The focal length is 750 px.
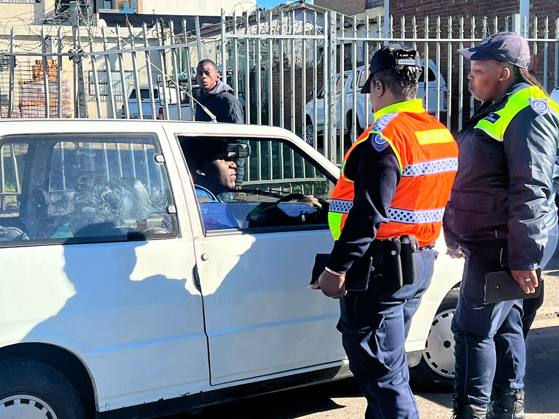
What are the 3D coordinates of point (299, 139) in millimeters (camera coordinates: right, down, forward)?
(111, -383, 4104)

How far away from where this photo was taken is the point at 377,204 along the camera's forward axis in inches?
121

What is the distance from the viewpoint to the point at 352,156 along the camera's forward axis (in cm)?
317

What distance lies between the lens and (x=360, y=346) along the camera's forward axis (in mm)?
3228

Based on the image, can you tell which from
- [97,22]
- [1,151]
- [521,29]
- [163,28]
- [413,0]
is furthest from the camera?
[97,22]

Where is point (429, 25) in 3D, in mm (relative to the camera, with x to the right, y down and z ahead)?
(3322, -4091, 16689)

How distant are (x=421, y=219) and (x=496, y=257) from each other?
1.82 feet

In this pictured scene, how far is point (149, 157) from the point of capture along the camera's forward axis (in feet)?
11.4

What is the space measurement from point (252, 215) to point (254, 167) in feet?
14.1

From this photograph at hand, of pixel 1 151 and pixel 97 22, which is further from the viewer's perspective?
pixel 97 22

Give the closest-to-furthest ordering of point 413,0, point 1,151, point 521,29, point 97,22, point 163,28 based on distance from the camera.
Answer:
point 1,151
point 163,28
point 521,29
point 413,0
point 97,22

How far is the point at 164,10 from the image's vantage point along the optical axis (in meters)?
75.0

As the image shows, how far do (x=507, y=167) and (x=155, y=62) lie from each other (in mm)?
14944

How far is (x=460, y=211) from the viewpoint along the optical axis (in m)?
3.64

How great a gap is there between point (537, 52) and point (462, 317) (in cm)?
929

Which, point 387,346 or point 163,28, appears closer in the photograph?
point 387,346

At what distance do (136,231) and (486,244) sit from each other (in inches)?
64.4

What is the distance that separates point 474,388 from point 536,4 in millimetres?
12019

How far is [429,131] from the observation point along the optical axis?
128 inches

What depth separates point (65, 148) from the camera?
3332 mm

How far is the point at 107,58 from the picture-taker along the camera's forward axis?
8.23 m

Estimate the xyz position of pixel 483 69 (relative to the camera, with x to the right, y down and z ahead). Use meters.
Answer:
(0.99, -0.68, 3.66)

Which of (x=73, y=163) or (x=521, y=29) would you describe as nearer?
(x=73, y=163)
